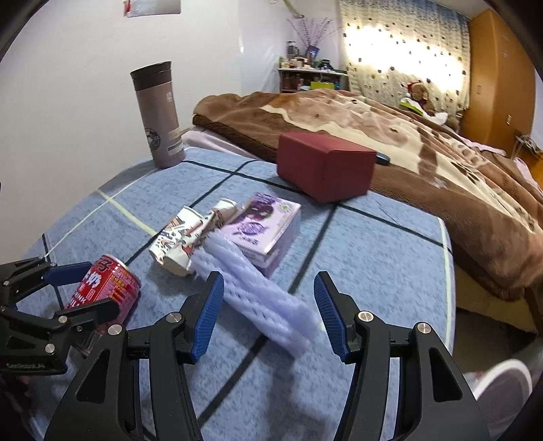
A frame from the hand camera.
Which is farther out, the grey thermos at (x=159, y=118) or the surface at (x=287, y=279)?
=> the grey thermos at (x=159, y=118)
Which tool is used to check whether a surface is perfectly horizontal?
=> A spirit level
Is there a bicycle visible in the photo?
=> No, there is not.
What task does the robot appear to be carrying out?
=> The robot appears to be handling assorted items on a patterned surface.
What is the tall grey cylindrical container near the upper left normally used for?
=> Holding drinks
